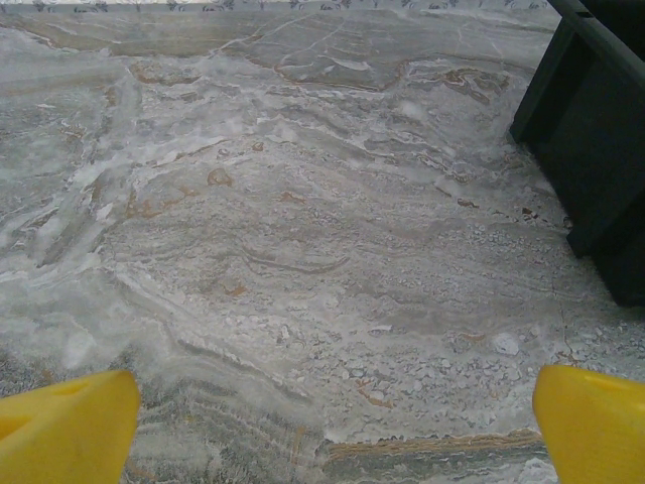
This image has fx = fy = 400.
Find the depth of the surface at x=619, y=65.
(1) 0.058 m
(2) 0.171 m
(3) 0.100 m
=> 2
what is distance of the black bin at pixel x=595, y=151 to the camera
(1) 0.726 m
(2) 0.379 m
(3) 1.392 m
(4) 0.198 m
=> 4
What's the distance between the surface at x=18, y=123 and the black bin at pixel x=595, y=151?
(1) 0.332 m
(2) 0.656 m
=> 1
Check whether the surface at x=428, y=332 lies at a greater depth than the surface at x=593, y=120.
(1) No
(2) Yes
=> 1
What's the 3D distance the surface at x=453, y=458 to the surface at x=593, y=120?
(1) 1.092 m
(2) 0.323 m
(3) 0.594 m
(4) 0.176 m
=> 4
Along the viewing direction, how far away is the surface at x=18, y=123?
(1) 0.068 m
(2) 0.244 m
(3) 0.036 m
(4) 0.129 m
=> 2
Depth to the surface at x=67, y=43, please.
(1) 0.308 m
(2) 0.503 m
=> 1
i need the depth for the surface at x=453, y=458
(1) 0.264 m
(2) 0.494 m
(3) 0.141 m
=> 3
